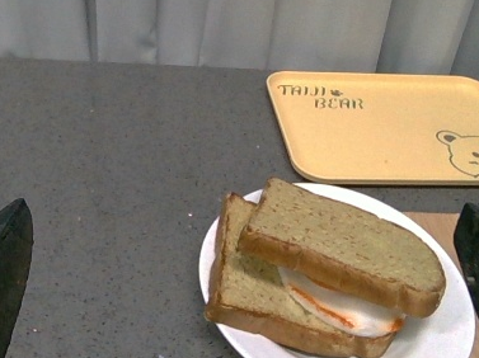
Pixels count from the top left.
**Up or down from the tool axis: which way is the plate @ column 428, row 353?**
It's down in the gripper's frame.

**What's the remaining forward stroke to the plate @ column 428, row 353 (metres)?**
0.142m more.

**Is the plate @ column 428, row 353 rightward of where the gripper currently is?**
Yes.

